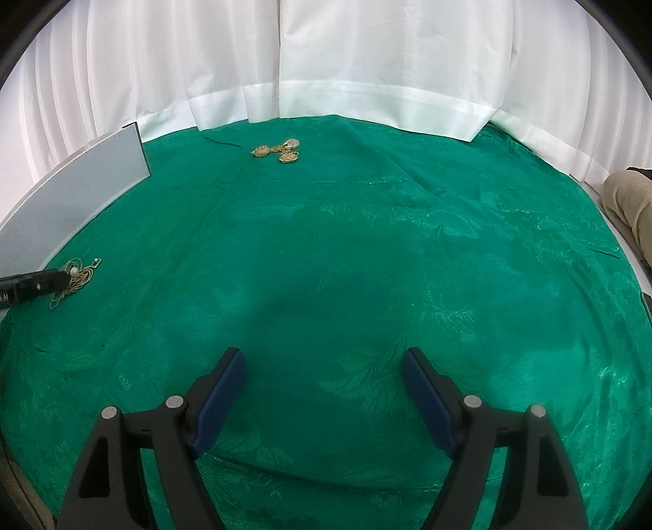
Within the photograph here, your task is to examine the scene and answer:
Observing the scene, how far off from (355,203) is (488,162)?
0.300 metres

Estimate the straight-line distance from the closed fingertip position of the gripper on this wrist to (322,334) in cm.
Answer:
0.8

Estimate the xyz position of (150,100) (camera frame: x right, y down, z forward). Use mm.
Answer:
(-463, -485, 426)

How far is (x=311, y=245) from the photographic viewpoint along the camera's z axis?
17.7 cm

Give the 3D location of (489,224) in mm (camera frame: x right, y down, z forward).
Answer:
(156, -52, 193)

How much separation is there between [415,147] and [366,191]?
18.4 centimetres

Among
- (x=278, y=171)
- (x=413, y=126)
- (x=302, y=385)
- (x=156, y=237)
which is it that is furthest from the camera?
(x=413, y=126)

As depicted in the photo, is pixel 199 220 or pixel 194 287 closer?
pixel 194 287

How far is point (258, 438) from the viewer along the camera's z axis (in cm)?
9.3

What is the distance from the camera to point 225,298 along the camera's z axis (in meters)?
0.147

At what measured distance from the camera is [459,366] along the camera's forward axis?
0.112m

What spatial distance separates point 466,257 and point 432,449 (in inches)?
5.35

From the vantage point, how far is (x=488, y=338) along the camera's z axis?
121 mm

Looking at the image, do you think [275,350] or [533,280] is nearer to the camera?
[275,350]

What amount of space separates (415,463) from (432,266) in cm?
12.3

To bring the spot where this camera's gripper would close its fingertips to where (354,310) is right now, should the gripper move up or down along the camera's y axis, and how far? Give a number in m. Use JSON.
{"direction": "up", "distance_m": 0.019}

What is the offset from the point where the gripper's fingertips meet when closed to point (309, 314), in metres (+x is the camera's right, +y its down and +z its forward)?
(-0.008, -0.017, 0.009)

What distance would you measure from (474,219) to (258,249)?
191 mm

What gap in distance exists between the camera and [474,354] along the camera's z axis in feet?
0.379

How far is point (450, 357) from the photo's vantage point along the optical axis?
4.57 inches

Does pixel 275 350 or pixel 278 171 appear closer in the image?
pixel 275 350

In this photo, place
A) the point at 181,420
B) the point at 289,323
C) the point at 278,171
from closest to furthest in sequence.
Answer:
1. the point at 181,420
2. the point at 289,323
3. the point at 278,171

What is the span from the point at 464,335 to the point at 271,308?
0.112m

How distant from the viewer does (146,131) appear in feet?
1.585

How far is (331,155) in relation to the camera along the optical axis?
0.292 meters

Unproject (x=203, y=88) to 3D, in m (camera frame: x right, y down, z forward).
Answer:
(-0.270, -0.435, 0.397)

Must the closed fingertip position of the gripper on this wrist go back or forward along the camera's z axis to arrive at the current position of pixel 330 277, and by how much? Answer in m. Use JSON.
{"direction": "forward", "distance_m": 0.027}
